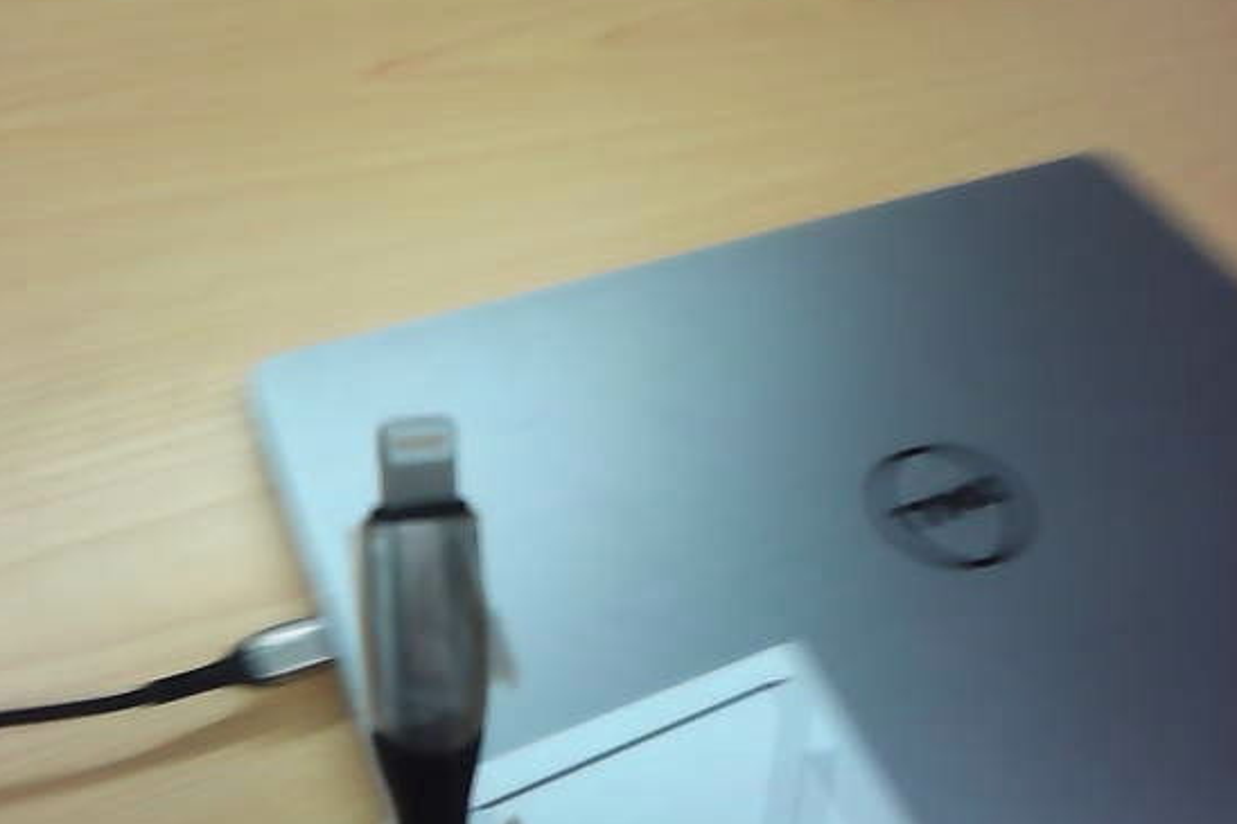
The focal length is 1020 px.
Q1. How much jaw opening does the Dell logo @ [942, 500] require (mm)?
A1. About 46mm.

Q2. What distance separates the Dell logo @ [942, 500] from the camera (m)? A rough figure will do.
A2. About 0.28m.

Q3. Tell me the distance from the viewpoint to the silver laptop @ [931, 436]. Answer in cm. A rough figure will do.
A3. About 29cm.

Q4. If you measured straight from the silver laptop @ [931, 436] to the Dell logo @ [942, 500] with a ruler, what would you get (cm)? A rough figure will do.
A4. About 2cm.

